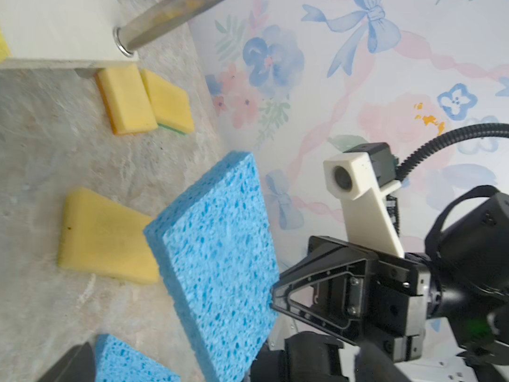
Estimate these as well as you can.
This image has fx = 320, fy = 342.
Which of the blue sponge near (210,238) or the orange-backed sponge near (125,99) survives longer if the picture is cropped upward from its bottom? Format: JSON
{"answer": "the orange-backed sponge"}
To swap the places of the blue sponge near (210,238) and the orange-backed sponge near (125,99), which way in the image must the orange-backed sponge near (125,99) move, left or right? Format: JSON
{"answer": "right"}
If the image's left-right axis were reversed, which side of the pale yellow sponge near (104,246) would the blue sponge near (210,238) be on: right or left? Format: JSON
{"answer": "left"}
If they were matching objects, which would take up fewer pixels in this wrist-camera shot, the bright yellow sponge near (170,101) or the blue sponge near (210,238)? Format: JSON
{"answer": "the bright yellow sponge"}
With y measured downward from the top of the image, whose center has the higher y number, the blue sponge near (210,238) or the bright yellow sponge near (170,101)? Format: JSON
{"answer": "the blue sponge"}
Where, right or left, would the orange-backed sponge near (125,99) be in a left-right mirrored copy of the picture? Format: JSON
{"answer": "right"}
